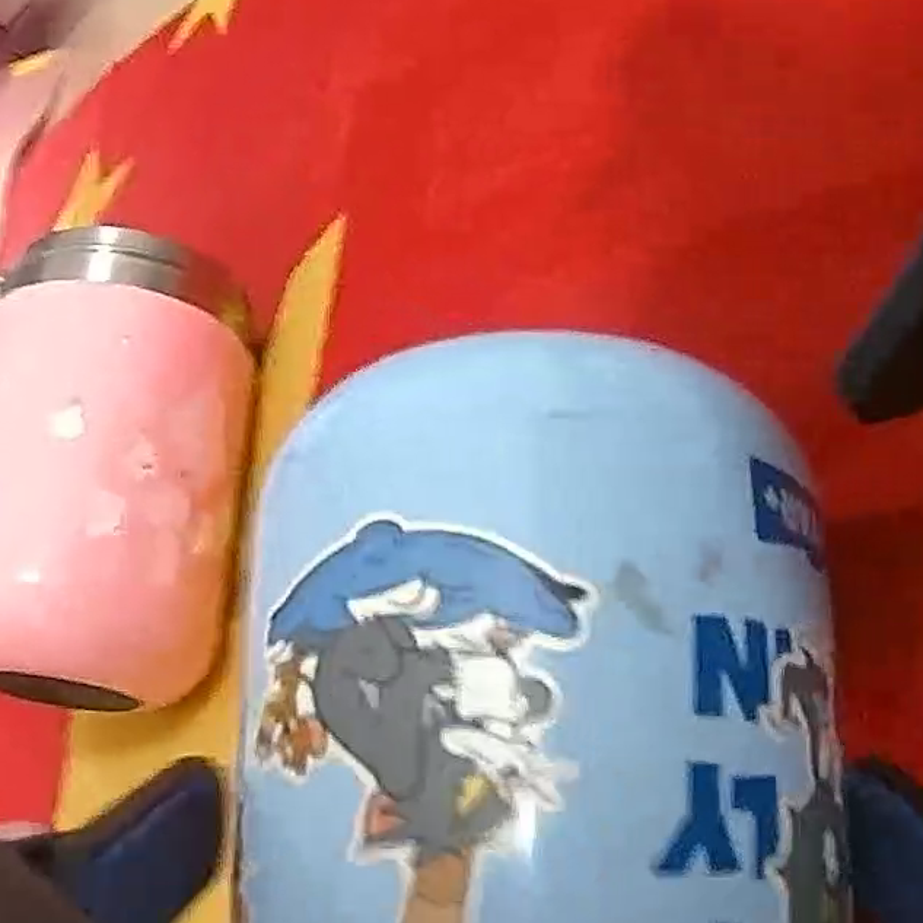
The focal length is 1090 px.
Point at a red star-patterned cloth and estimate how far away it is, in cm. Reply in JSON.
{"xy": [616, 115], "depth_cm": 22.5}
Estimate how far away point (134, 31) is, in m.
0.52
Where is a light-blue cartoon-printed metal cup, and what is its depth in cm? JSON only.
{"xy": [543, 729], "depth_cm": 10.3}
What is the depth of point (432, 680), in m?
0.11
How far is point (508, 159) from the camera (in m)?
0.24
